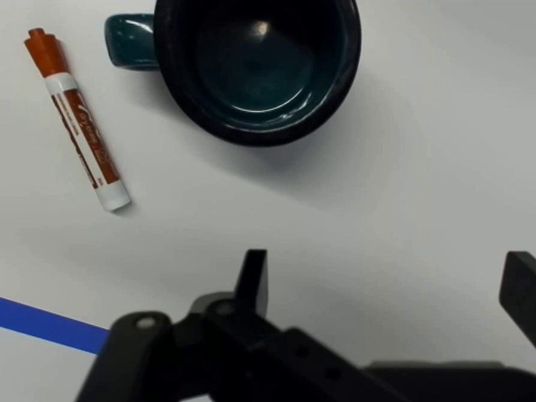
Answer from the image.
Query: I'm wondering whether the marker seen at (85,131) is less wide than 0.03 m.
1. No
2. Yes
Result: 2
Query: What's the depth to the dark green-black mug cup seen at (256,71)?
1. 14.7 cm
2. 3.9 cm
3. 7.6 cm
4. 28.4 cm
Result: 4
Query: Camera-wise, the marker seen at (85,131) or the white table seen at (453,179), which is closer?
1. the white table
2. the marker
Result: 2
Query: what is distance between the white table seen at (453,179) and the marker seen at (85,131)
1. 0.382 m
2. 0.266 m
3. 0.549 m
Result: 2
